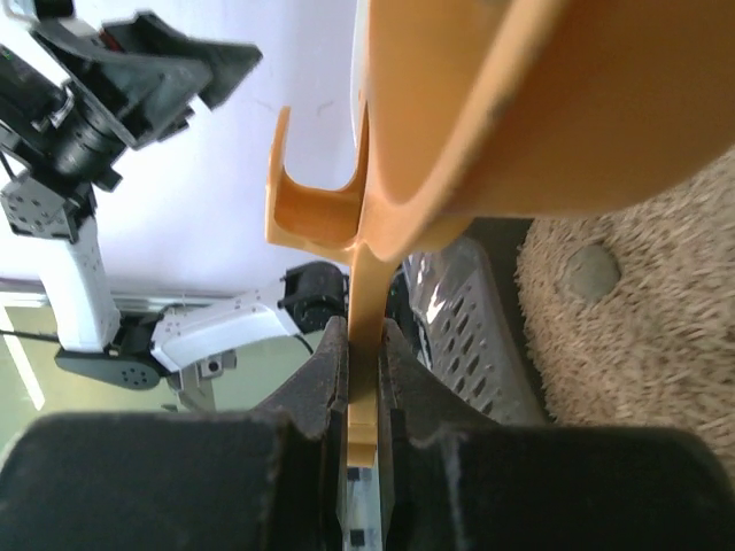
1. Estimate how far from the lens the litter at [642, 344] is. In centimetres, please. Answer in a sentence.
From where the picture was taken, the litter at [642, 344] is about 15.1 centimetres away.
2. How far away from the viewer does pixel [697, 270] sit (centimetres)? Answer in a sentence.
Pixel [697, 270] sits 13.5 centimetres from the camera.
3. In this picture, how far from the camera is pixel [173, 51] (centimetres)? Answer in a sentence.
Pixel [173, 51] is at a depth of 41.5 centimetres.
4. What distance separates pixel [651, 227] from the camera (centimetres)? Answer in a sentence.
The distance between the lens and pixel [651, 227] is 15.4 centimetres.
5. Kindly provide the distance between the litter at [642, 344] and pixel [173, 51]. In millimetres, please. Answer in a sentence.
The straight-line distance between the litter at [642, 344] and pixel [173, 51] is 448 millimetres.
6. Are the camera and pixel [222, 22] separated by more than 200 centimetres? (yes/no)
No
